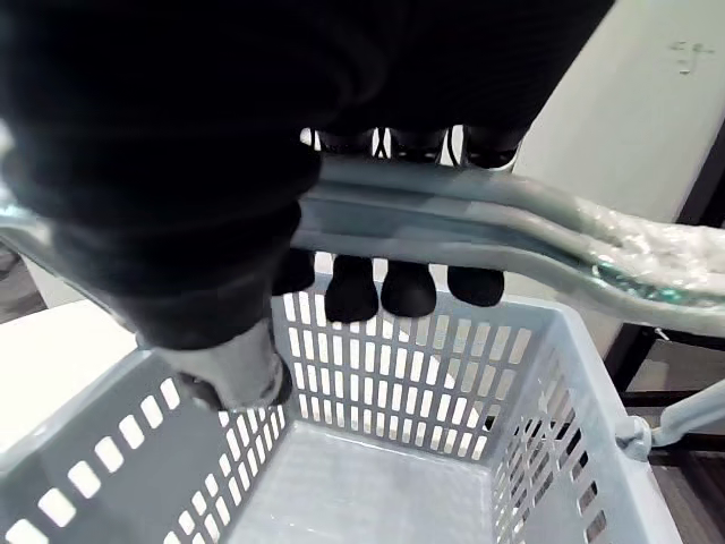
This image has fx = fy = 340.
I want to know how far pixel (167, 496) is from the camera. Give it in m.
approximately 0.230 metres
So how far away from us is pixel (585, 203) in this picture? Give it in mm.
approximately 95 millimetres
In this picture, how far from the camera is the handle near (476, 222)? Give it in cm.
approximately 9.8 centimetres
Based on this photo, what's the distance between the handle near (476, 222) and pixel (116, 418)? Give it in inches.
approximately 8.4 inches
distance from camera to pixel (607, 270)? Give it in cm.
approximately 9.4 centimetres
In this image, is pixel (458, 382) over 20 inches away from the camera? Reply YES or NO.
NO
